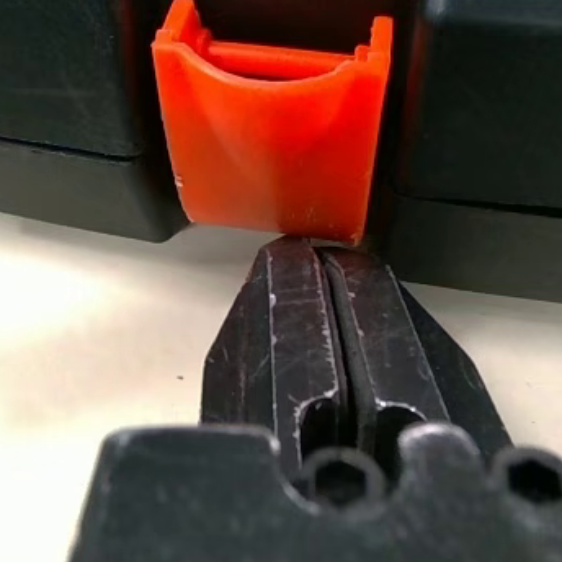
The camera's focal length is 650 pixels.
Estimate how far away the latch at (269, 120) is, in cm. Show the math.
True size ≈ 2.4 cm
Edges: (161, 111), (379, 131)
Apparent size = √((379 - 161)² + (131 - 111)²) = 219 px
Distance = focal length × true size / apparent size = 650 × 2.4 / 219 = 7.1 cm
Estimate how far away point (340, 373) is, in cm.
6.3
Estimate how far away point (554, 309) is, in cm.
10.1
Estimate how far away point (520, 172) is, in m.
0.071
